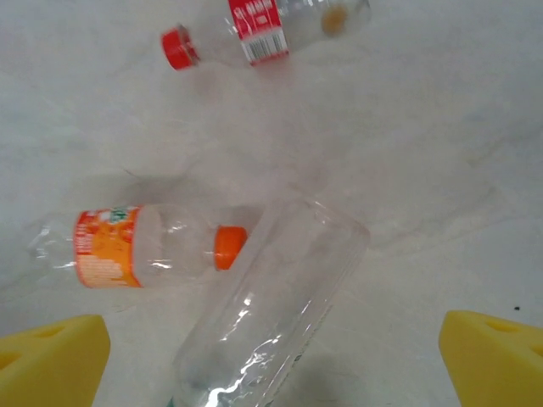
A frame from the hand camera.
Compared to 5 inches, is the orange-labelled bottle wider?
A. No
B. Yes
A.
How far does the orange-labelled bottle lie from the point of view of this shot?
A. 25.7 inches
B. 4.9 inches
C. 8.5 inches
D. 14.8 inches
C.
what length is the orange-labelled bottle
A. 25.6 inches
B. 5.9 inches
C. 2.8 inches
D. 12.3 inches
B.
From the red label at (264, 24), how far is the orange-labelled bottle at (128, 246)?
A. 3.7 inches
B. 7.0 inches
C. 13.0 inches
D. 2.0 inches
B.
